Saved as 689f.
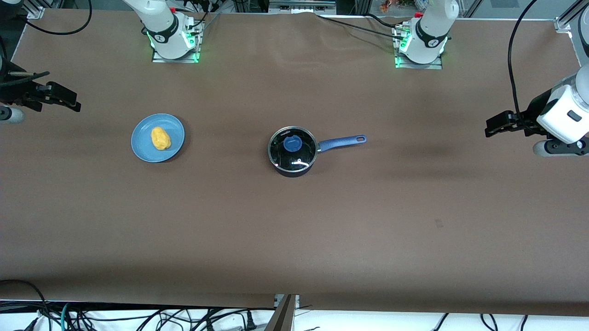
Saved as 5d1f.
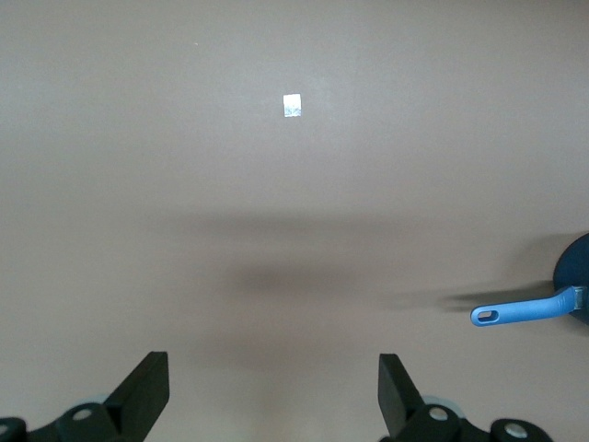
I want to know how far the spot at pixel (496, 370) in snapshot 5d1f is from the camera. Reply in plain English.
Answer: Along the camera's viewing axis, the spot at pixel (496, 370) in snapshot 5d1f is 60.6 centimetres out.
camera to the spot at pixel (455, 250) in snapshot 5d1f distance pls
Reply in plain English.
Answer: The camera is separated from the spot at pixel (455, 250) in snapshot 5d1f by 56.5 centimetres.
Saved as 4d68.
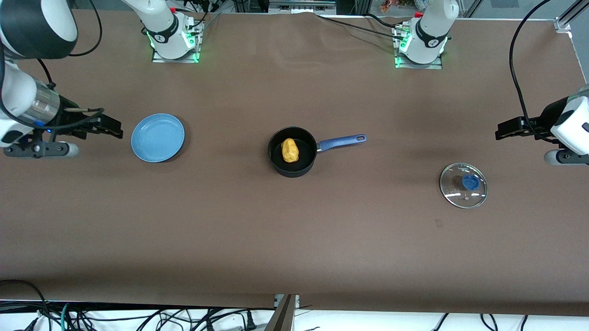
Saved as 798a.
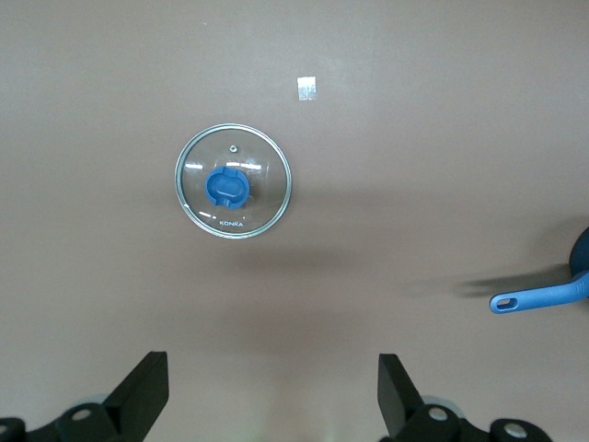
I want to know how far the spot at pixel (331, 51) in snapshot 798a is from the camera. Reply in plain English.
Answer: The picture puts the spot at pixel (331, 51) in snapshot 798a at a depth of 48.8 centimetres.
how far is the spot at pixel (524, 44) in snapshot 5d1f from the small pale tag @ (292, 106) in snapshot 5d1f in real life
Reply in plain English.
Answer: Between the small pale tag @ (292, 106) in snapshot 5d1f and the spot at pixel (524, 44) in snapshot 5d1f, the distance is 34.1 centimetres.
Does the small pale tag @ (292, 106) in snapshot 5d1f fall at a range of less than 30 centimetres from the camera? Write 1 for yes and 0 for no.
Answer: 0
